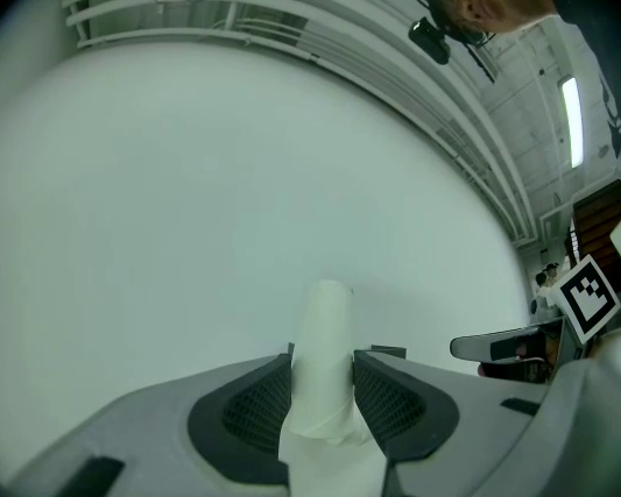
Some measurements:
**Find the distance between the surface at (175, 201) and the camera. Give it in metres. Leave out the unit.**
0.272

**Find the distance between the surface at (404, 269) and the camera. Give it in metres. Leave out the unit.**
0.445

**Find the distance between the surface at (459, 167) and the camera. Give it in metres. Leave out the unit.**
1.394

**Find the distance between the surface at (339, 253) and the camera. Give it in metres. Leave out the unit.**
0.371

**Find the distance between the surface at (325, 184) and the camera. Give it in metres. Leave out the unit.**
0.438

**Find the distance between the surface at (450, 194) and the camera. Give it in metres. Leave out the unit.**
0.918

